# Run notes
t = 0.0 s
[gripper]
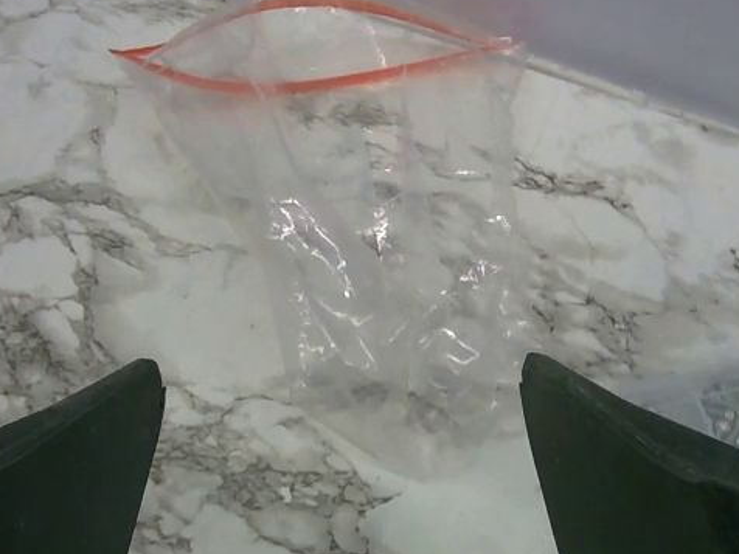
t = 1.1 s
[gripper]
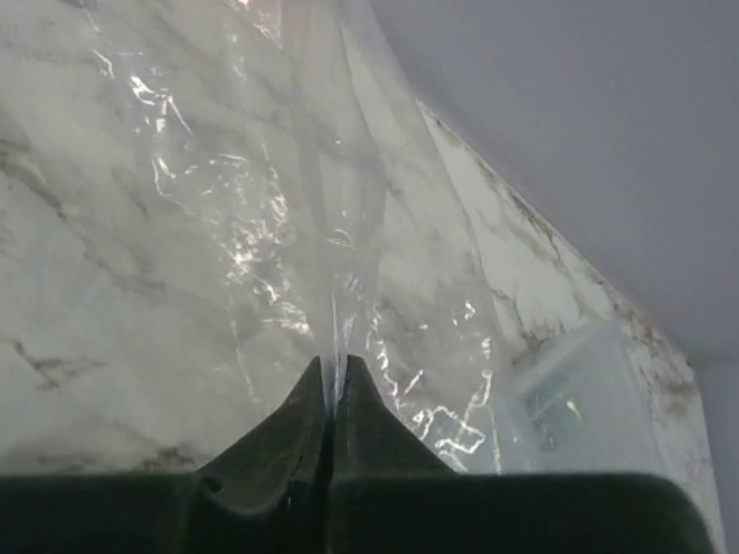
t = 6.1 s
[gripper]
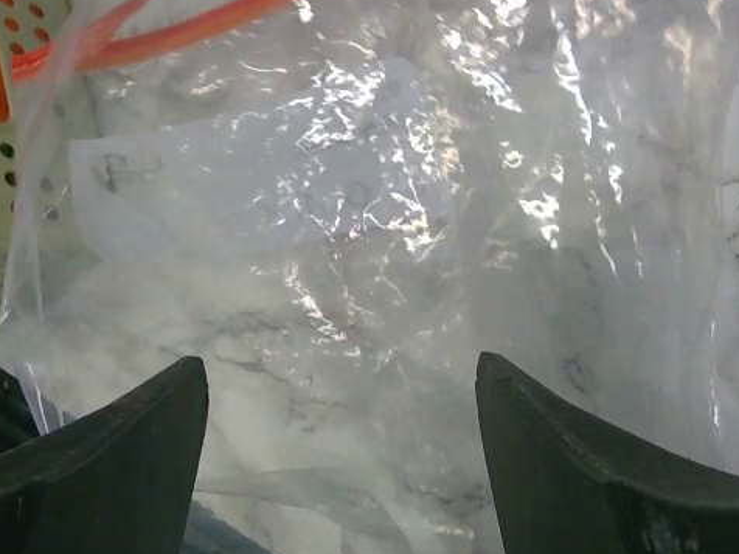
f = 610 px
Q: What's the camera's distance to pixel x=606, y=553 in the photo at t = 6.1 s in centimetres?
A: About 7.0 cm
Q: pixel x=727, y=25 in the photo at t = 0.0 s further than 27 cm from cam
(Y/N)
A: Y
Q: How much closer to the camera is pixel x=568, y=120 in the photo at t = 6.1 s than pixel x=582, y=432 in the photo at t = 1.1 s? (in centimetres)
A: 17.0 cm
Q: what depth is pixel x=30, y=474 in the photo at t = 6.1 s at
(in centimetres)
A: About 7.8 cm
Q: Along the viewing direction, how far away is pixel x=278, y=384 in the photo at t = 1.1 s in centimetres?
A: About 22.2 cm
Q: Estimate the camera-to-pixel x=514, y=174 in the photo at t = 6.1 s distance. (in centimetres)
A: About 20.3 cm
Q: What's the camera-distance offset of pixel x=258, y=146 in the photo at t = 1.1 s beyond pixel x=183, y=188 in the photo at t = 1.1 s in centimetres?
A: About 3.4 cm
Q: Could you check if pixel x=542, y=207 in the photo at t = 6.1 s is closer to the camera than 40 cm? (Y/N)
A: Y
